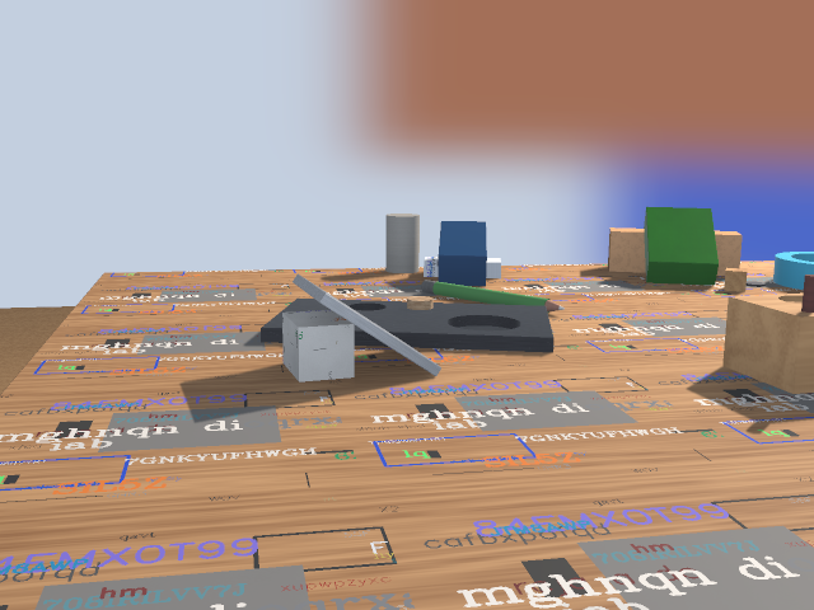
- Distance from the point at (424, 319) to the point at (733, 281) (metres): 0.328
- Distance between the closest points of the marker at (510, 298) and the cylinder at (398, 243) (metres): 0.101
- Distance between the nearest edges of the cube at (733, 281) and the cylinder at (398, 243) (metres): 0.281
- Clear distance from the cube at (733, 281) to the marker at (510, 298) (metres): 0.199
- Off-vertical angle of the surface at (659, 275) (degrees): 32
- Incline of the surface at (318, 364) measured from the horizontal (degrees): 90
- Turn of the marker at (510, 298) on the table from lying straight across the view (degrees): 42
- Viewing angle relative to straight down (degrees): 79
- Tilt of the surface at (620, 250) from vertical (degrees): 0
